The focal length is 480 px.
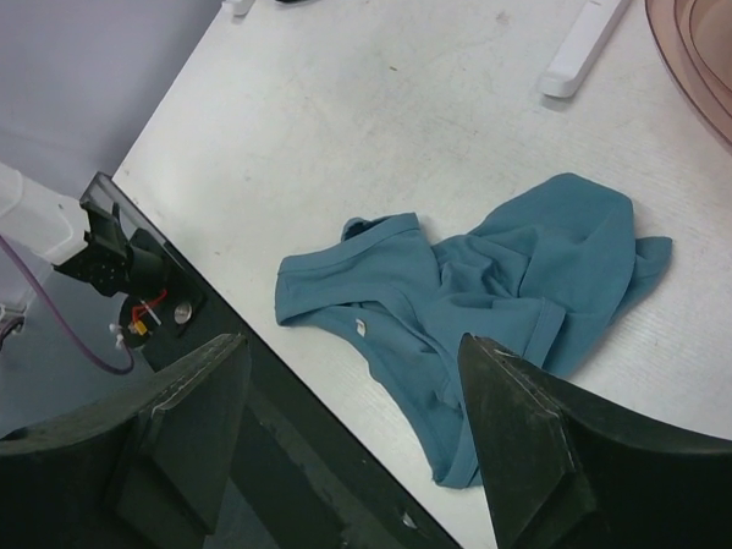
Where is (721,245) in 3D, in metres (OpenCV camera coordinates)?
(0.270, -0.022, 0.367)

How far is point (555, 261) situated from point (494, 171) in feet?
0.42

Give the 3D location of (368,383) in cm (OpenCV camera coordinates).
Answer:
(0.2, 10.7, 47.4)

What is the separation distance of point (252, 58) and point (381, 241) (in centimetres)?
42.2

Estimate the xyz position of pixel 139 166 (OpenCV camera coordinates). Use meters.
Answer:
(-0.368, -0.175, 0.772)

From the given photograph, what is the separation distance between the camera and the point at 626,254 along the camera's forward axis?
14.16 inches

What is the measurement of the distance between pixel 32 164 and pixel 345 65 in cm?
54.4

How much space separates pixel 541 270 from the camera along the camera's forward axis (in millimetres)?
394

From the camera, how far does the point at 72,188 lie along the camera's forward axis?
825mm

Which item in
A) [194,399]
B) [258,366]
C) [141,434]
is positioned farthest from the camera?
[258,366]

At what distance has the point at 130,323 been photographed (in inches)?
25.88

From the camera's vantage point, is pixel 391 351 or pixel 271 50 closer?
pixel 391 351

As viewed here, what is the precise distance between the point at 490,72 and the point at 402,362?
0.32m

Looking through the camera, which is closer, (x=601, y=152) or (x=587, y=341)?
(x=587, y=341)

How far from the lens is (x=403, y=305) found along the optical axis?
421 mm

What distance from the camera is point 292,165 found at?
1.988 ft

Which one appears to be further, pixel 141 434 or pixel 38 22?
pixel 38 22

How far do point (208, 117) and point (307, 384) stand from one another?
1.463 ft

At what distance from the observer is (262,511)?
492mm

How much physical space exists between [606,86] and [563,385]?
43.4cm

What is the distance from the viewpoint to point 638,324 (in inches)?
14.90

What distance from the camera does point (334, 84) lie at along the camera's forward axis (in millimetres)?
609

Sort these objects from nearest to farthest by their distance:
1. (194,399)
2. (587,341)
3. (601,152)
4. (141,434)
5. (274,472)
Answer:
(141,434)
(194,399)
(587,341)
(601,152)
(274,472)
